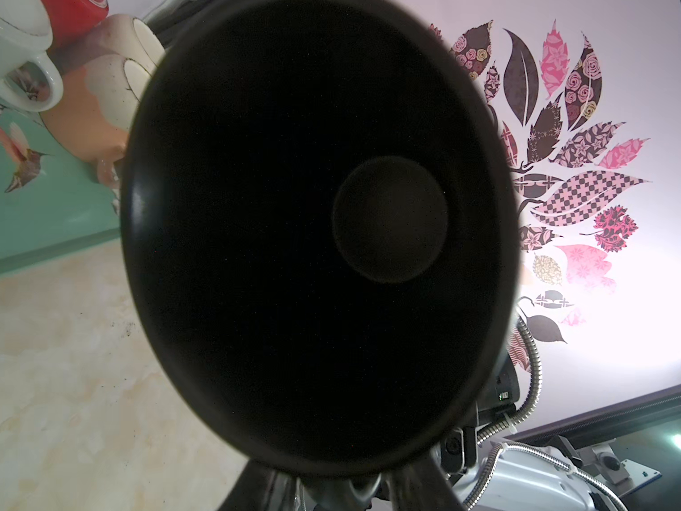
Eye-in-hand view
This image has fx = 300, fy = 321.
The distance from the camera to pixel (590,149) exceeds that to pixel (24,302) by 33 cm.
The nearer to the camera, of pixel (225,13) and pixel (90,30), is pixel (225,13).
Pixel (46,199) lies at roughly 28 cm from the camera.
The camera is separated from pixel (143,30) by 37 cm.
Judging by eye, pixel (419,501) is 6 cm from the camera.
